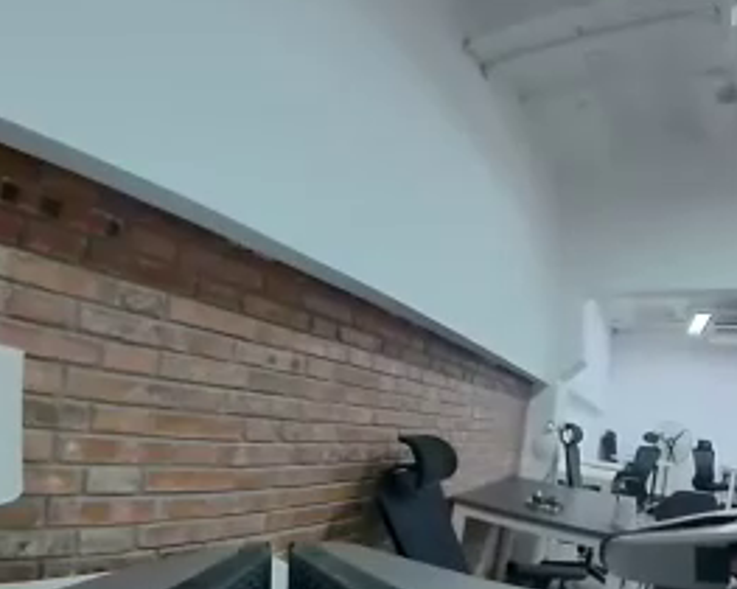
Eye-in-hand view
### Quick one: depth of pixel (360, 584)? Report lengths in meters. Answer in JSON.
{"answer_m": 0.08}

### What's the camera's distance to pixel (133, 113)? Report lengths in meters. Answer in JSON.
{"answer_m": 0.59}

### distance camera pixel (503, 237)
Report lengths in meters. Answer in JSON.
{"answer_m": 2.12}

